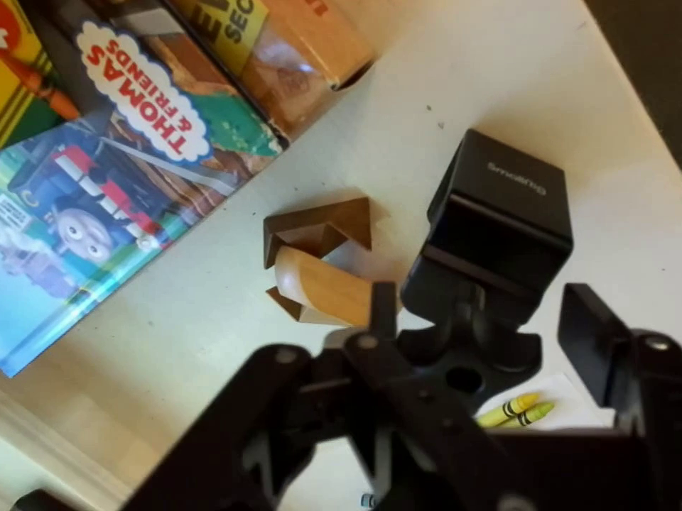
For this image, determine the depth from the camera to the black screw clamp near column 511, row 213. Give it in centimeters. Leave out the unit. 17.0
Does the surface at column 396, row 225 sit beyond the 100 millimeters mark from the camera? yes
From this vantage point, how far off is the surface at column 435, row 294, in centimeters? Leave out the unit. 18.7
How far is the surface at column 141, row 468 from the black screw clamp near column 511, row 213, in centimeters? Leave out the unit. 40.5
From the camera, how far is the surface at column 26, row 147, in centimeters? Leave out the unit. 22.8
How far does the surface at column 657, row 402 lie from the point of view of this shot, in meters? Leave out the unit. 0.090
